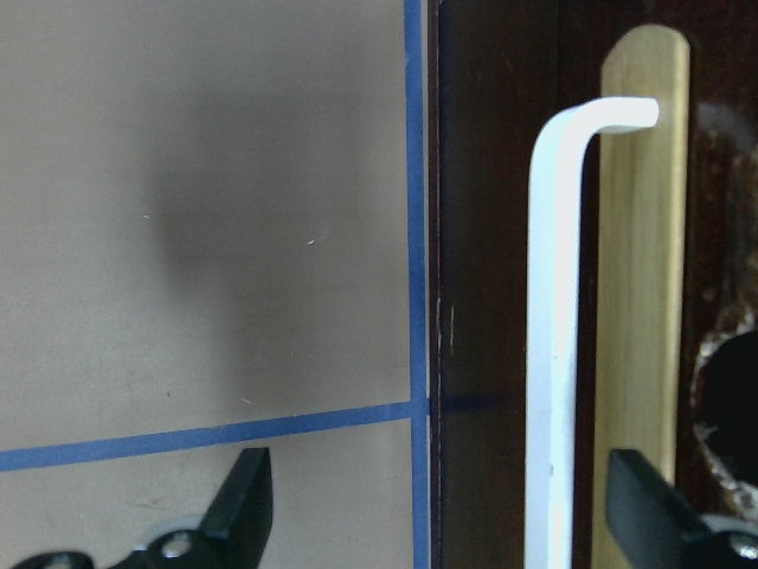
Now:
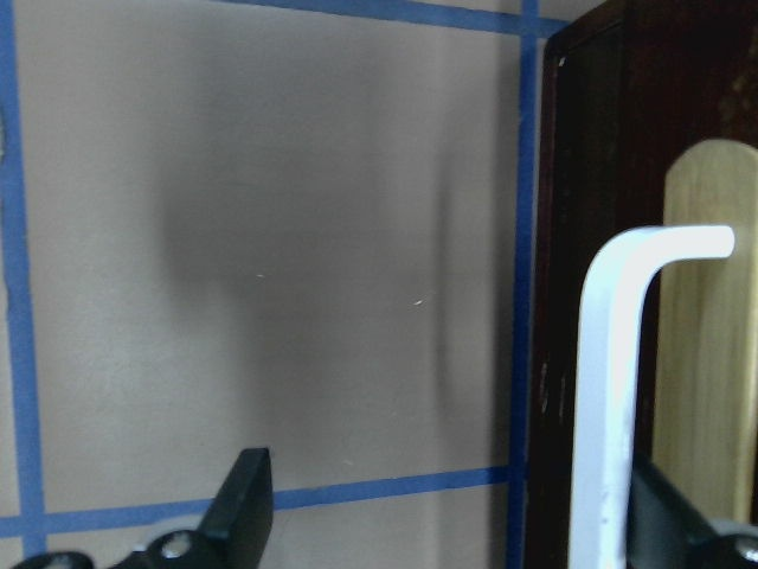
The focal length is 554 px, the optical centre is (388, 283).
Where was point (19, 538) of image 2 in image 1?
out of view
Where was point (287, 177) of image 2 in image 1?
[169, 116]
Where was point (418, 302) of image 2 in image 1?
[311, 242]
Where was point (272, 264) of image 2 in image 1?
[159, 204]
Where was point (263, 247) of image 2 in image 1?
[148, 186]
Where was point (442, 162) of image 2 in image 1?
[329, 103]
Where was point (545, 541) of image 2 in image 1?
[444, 470]
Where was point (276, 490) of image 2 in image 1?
[175, 427]
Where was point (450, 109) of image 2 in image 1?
[335, 50]
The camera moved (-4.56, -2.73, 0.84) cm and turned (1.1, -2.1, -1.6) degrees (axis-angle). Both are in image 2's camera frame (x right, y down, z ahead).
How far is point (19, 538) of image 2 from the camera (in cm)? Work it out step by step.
In image 1: out of view, so can't triangulate
Depth by eye ≈ 25.1 cm
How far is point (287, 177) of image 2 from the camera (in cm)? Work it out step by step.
In image 1: (169, 116)
Lens distortion: small
With the camera's turn undone = (169, 116) rotated by (-1.1, 2.1, 1.6) degrees = (198, 124)
Disparity in x = 198 − 287 = -89 px
Pixels from centre = 198 − 388 = -190 px
Depth = (focal length × move right − pixels from centre × move ahead) ÷ disparity = (554 × (-4.56) − (-190) × 0.84) ÷ (-89) = (-2526.24 − (-159.6)) ÷ (-89) = -2366.64 ÷ (-89) = 26.6 cm
